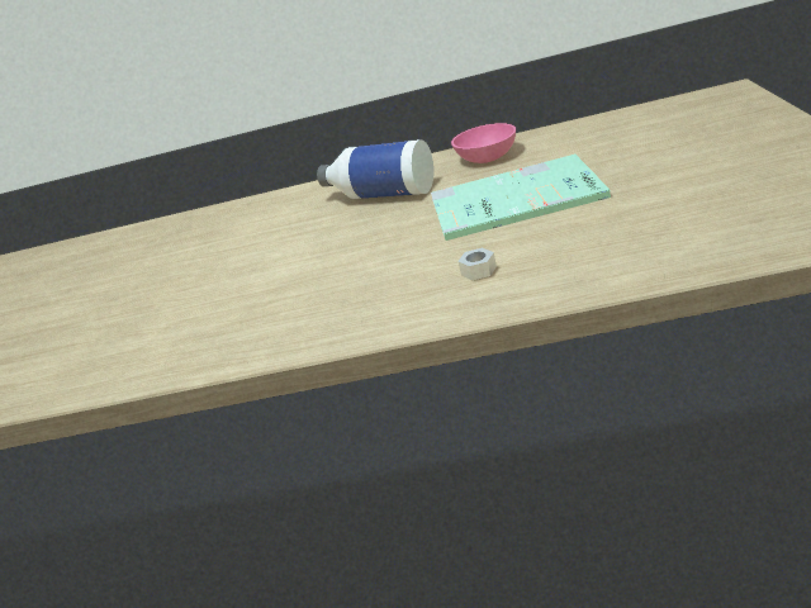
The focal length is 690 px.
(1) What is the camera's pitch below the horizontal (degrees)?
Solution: 30
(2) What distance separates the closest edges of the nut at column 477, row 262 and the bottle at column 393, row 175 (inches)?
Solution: 8.1
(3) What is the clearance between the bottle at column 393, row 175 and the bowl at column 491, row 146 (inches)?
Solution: 1.6
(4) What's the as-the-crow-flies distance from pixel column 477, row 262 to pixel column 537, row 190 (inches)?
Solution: 7.1
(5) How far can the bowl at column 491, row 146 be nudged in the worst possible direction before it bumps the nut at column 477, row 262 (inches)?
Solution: 10.3
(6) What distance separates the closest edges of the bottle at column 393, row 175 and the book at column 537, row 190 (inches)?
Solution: 0.6
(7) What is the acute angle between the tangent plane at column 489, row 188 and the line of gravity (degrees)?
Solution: 90
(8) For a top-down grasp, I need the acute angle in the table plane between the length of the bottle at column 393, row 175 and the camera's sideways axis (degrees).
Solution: 23
